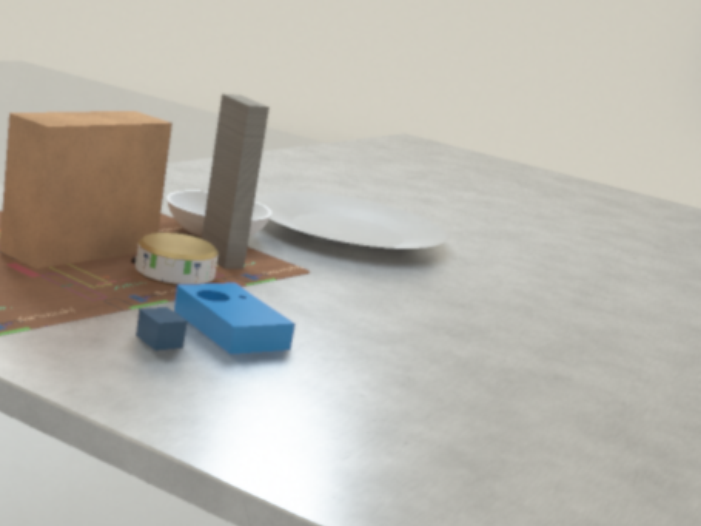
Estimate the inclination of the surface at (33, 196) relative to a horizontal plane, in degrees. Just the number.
90
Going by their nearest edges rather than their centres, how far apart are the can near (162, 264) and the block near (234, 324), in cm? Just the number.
6
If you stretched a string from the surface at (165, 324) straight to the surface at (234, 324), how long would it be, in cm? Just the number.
6
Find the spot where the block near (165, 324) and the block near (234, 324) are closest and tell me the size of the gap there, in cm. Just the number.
4
